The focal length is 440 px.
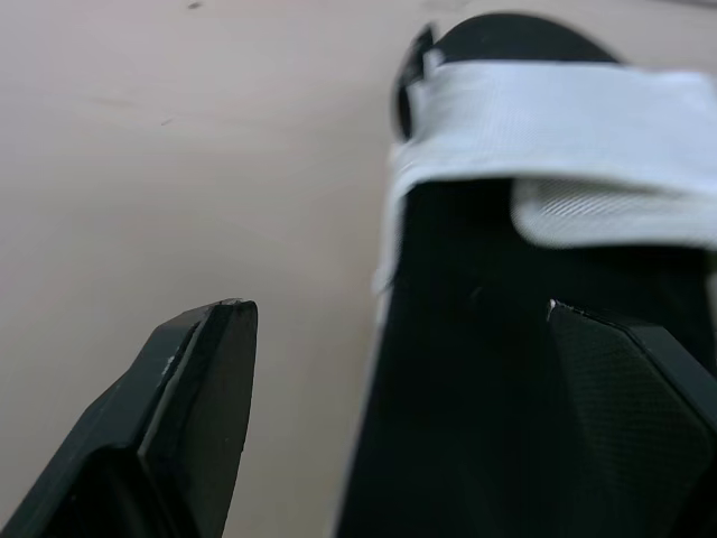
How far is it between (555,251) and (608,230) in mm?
15

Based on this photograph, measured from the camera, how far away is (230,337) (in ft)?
0.256

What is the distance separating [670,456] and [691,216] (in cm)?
7.9

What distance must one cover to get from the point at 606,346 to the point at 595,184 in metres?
0.056

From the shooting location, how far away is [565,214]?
12.0cm

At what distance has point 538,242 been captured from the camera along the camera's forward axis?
0.123 metres

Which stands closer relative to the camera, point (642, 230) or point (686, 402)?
point (686, 402)

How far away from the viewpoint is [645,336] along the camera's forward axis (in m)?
0.072

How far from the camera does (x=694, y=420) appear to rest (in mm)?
58

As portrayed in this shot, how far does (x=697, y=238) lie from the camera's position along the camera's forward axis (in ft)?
0.373

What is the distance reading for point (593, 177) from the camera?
0.375ft

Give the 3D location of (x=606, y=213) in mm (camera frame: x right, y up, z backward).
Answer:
(67, 16, -117)

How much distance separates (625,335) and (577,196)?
5.7 centimetres

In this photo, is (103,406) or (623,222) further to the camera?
(623,222)

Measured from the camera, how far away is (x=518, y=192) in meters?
0.123

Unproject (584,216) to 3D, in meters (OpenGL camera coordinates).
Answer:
(0.062, 0.015, -0.119)

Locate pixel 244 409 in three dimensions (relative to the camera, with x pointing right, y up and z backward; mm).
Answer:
(-22, -27, -85)

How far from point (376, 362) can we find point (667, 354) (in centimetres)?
5.8

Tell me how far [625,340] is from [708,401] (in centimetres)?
1.5

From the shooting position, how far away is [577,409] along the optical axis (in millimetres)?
88
